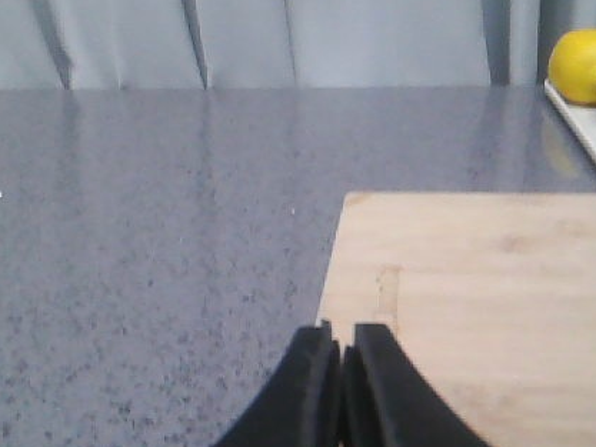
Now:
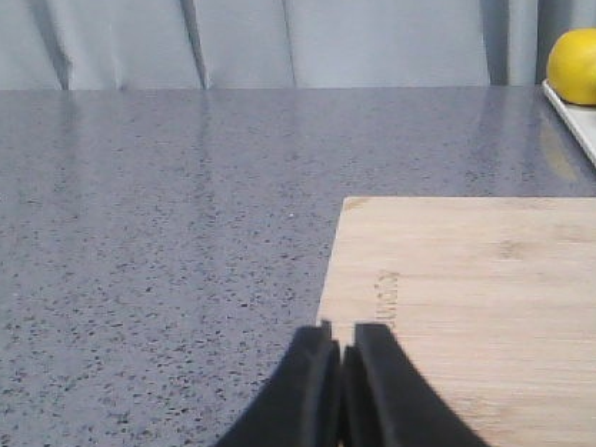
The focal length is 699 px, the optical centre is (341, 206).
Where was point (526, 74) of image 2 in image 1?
[527, 74]
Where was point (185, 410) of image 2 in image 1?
[186, 399]
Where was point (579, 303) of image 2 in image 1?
[581, 295]
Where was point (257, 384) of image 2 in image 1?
[259, 375]
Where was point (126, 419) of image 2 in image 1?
[128, 408]
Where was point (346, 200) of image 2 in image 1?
[347, 196]
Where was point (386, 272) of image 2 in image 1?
[388, 266]
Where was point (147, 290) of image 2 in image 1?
[149, 284]
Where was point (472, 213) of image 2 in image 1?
[474, 208]
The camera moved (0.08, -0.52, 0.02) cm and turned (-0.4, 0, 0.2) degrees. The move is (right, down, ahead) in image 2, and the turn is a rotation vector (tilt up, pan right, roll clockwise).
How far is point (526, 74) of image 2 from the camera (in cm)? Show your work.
In image 1: (527, 74)
Lens distortion: small
Without the rotation = (527, 74) rotated by (0.4, 0, -0.2) degrees = (527, 68)
Disparity in y = 68 - 74 = -6 px, too small to triangulate
Depth ≈ 68.4 cm
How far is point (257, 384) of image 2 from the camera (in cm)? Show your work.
In image 1: (259, 375)
Lens distortion: small
Without the rotation = (259, 375) rotated by (0.4, 0, -0.2) degrees = (260, 370)
Disparity in y = 370 - 384 = -14 px
Pixels from centre = 370 - 206 = 164 px
Depth = (focal length × move down - pixels from centre × move ahead) / disparity = (699 × (-0.52) - 164 × 0.02) / (-14) = (-363.48 - 3.28) / (-14) = -366.76 / (-14) = 26.2 cm
